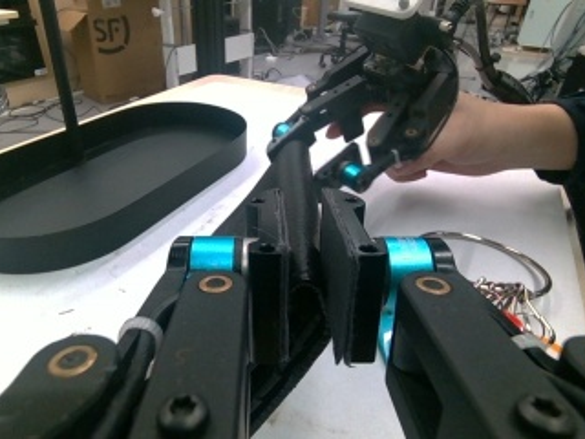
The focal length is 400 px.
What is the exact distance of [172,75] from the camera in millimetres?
2218

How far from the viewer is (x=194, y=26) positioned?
4.468 ft

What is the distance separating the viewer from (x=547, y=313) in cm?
25.6

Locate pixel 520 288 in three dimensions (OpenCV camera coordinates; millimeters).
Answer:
(135, 41, 244)

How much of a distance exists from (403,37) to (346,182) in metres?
0.092

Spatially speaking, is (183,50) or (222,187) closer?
(222,187)

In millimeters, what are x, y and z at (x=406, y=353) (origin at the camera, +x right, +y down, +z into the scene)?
(22, 25, 77)

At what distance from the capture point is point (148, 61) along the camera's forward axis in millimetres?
2498

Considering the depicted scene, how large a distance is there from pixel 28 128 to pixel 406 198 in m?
2.380

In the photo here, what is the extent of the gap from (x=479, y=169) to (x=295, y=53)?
3778 mm

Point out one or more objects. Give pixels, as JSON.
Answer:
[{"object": "rod", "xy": [297, 196]}]

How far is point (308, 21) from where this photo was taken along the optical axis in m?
3.951

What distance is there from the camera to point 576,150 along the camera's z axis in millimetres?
331

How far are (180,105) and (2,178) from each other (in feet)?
0.685

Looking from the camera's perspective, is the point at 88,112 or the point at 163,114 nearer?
the point at 163,114

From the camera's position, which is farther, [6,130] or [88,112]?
[88,112]

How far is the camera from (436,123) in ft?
0.849

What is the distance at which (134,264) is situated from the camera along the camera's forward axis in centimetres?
26.8
